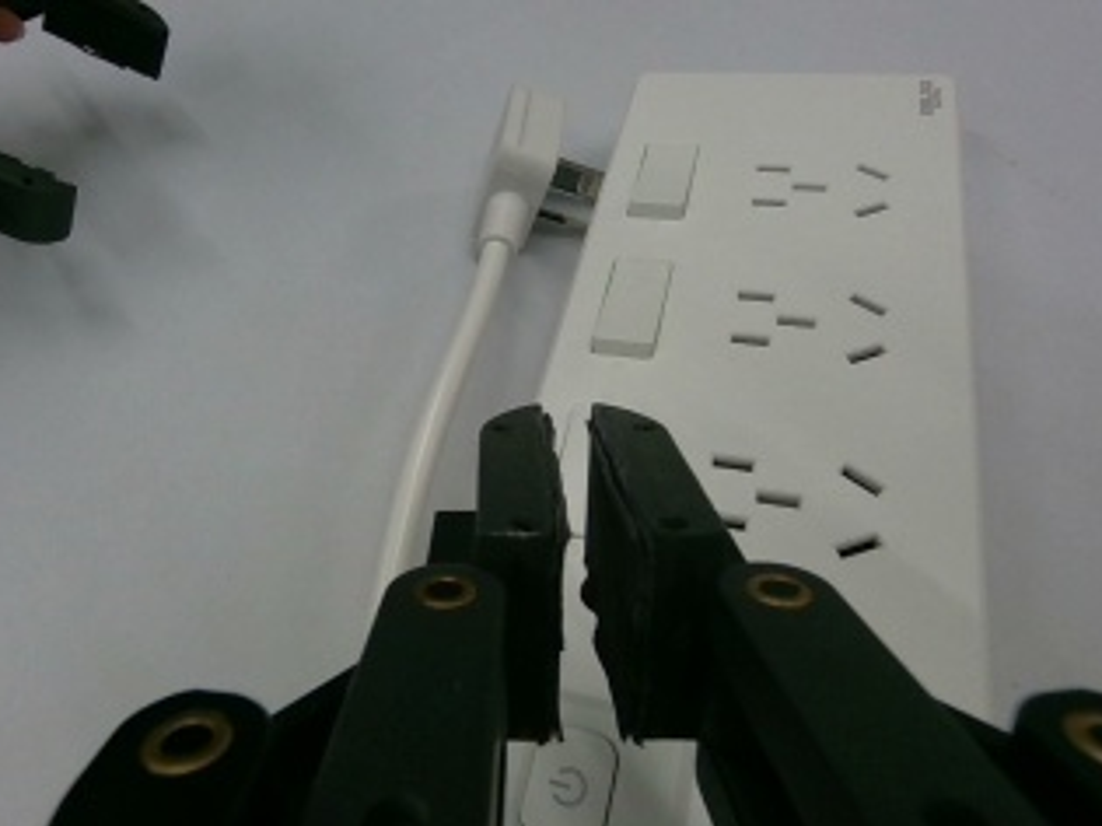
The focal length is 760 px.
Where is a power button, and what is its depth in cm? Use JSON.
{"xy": [568, 778], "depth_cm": 11.9}
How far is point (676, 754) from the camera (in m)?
0.12
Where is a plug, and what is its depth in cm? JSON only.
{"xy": [526, 148], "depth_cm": 20.0}
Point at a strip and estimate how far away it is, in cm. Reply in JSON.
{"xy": [809, 316], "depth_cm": 16.4}
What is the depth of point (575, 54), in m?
0.28
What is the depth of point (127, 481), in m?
0.20
